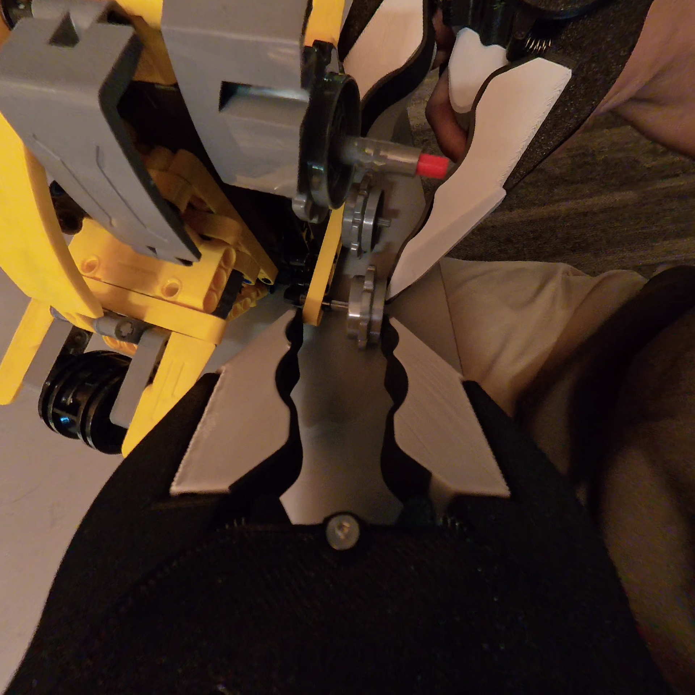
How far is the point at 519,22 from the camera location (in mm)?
104

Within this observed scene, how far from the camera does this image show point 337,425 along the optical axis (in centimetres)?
15.0

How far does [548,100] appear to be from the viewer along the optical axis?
0.104 metres

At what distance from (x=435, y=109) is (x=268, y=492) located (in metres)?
0.197

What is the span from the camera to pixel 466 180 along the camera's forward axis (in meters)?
0.116

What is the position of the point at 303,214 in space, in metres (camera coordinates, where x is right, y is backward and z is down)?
(-0.012, -0.081, -0.037)

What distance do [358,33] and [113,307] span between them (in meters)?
0.144

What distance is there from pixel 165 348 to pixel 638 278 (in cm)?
40.9

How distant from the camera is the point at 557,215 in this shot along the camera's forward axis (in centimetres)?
93.2

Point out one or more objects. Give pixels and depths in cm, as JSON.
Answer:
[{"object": "grey table", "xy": [37, 507], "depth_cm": 15.4}, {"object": "red-tipped axle", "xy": [432, 165], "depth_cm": 8.0}, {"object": "black disc", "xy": [331, 139], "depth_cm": 7.2}, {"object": "thin yellow beam", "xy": [323, 263], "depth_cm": 13.7}, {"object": "black tyre", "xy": [82, 399], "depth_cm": 9.3}]

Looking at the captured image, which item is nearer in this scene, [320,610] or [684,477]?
[320,610]

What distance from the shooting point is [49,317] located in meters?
0.096

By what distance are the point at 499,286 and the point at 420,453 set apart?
0.285 metres

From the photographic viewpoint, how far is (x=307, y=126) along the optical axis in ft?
0.221

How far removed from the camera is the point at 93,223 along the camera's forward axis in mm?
92

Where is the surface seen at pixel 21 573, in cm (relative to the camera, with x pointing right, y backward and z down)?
(-16.4, -14.7, 11.4)

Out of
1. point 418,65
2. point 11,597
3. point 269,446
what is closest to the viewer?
point 269,446

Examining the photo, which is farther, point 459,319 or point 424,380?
point 459,319
